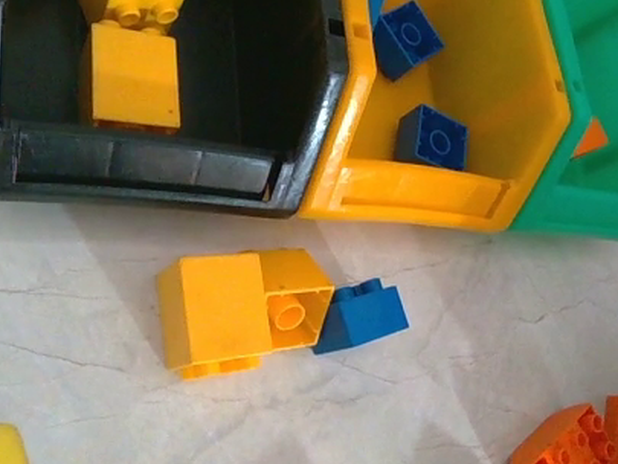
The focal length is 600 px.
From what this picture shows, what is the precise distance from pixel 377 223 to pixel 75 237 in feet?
0.47

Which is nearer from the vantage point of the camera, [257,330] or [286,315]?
[257,330]

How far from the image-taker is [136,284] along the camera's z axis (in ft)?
0.78

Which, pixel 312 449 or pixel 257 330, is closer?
pixel 257 330

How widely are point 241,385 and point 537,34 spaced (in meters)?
0.21

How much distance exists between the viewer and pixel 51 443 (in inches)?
8.18

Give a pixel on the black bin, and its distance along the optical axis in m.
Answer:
(133, 165), 0.210 m

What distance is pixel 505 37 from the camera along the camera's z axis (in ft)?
0.98

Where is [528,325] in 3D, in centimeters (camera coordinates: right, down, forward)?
(12.4, 5.3, 33.6)

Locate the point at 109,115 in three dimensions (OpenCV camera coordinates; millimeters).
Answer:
(-71, -41, 214)

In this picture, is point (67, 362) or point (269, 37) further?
point (269, 37)

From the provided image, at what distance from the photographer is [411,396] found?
28.5 cm

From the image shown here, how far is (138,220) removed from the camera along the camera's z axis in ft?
0.80

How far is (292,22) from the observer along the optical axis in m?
0.24

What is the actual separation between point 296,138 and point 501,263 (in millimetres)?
167

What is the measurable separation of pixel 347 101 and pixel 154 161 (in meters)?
0.07

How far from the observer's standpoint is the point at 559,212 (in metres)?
0.31

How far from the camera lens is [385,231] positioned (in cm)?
30.4
